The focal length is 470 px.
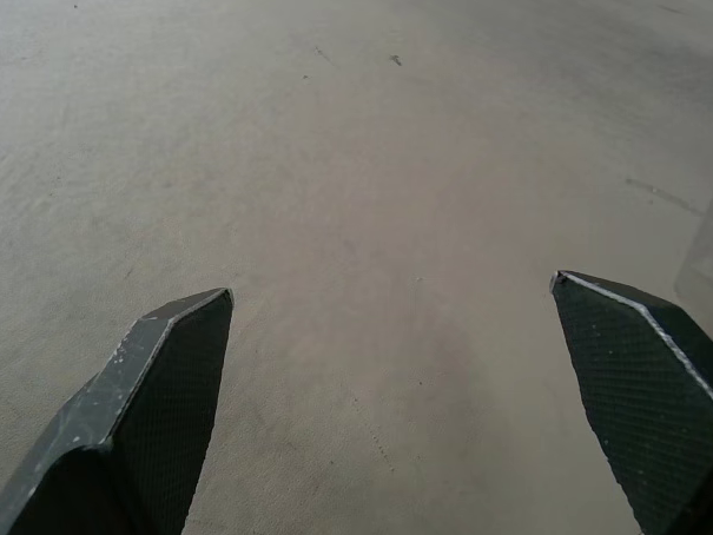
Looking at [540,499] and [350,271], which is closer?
[540,499]

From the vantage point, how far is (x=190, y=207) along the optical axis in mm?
134

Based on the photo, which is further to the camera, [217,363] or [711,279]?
[711,279]

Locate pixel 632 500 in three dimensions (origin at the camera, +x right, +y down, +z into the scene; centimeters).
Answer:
(4.3, 3.6, 7.1)

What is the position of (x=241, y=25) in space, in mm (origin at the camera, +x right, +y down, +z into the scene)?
(-49, -103, 196)

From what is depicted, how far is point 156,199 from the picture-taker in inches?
5.23

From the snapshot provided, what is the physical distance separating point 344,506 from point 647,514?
0.056 m

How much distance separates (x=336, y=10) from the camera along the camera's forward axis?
226 mm

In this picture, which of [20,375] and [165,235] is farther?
[165,235]

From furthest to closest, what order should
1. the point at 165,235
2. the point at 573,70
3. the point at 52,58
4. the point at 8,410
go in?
the point at 573,70 → the point at 52,58 → the point at 165,235 → the point at 8,410

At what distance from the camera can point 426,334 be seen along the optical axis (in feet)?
0.417

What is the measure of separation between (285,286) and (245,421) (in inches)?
1.51

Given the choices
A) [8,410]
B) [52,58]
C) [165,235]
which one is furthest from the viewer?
[52,58]

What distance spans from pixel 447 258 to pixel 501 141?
7.3cm

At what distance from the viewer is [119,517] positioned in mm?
59

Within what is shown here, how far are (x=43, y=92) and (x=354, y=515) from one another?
0.155 metres

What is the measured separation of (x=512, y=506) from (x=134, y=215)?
120 mm

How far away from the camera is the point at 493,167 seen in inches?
7.01

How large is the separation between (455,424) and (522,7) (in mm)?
282

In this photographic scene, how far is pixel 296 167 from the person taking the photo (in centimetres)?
15.4

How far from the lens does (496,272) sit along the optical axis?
146mm

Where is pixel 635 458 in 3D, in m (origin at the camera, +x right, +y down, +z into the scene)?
(0.043, 0.030, 0.071)

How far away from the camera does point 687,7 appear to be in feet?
1.226
